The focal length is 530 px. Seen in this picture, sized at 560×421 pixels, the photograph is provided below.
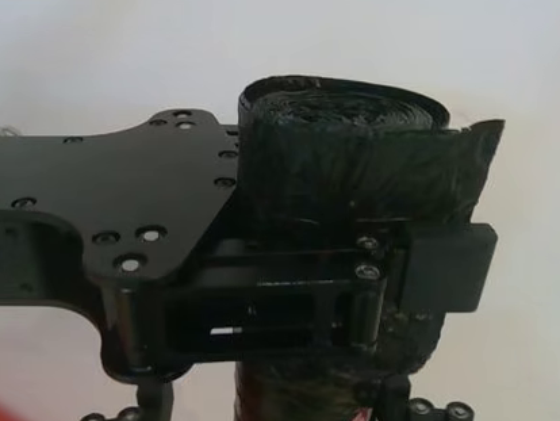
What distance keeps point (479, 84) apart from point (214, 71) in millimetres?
129

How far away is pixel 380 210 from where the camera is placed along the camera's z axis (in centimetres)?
9.8

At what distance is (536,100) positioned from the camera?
24.9 cm

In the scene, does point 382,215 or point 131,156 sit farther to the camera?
point 131,156

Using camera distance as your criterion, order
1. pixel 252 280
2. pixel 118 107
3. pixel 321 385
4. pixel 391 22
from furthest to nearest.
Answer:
pixel 118 107, pixel 391 22, pixel 321 385, pixel 252 280

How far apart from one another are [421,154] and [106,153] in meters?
0.073

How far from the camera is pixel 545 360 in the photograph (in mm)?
273

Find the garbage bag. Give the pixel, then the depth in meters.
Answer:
[334,165], 0.092 meters

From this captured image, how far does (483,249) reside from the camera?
9.9 centimetres

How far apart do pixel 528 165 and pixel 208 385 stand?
8.47 inches

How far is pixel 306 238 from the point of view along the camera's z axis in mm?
98

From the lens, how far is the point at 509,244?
26.5 cm

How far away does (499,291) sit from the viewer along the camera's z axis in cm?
27.1

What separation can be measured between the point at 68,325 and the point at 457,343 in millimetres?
243

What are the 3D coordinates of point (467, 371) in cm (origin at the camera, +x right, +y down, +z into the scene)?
(10.0, 8.6, 28.3)

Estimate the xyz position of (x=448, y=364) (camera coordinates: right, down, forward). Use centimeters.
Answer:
(9.0, 8.3, 28.4)

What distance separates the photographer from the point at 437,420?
0.466 ft

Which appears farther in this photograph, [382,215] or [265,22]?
[265,22]
